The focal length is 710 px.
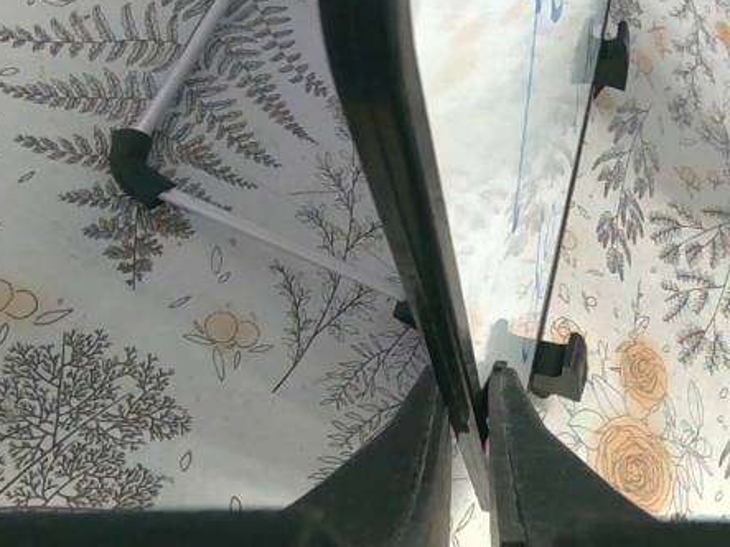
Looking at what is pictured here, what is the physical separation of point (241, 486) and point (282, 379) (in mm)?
34

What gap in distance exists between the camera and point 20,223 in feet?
0.712

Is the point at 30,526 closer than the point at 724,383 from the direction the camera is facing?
Yes

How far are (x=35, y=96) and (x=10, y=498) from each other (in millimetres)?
118

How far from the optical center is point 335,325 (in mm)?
241

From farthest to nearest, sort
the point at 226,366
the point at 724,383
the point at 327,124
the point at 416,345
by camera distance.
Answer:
the point at 724,383 → the point at 327,124 → the point at 416,345 → the point at 226,366

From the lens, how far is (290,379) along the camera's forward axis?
0.228 metres

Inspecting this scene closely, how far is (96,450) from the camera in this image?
20.1 centimetres

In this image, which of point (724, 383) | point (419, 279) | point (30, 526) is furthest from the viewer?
point (724, 383)

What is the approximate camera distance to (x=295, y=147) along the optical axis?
10.27 inches

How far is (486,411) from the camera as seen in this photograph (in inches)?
4.81

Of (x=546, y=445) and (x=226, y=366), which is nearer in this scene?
(x=546, y=445)

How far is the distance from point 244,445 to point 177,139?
102 millimetres

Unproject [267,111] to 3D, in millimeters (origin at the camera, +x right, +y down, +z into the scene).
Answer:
(-33, -58, 262)

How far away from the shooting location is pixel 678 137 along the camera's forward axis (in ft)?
1.167

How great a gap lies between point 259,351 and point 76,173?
76mm

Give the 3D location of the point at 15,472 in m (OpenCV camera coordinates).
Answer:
(-0.087, 0.050, 0.193)

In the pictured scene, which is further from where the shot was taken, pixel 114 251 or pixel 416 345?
pixel 416 345

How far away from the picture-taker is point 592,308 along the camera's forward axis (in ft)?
0.944

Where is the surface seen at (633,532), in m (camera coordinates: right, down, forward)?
(0.013, 0.012, 0.031)

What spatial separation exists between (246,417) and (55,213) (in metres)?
0.081

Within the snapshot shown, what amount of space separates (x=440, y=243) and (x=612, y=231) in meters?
0.247

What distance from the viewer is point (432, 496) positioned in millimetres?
81
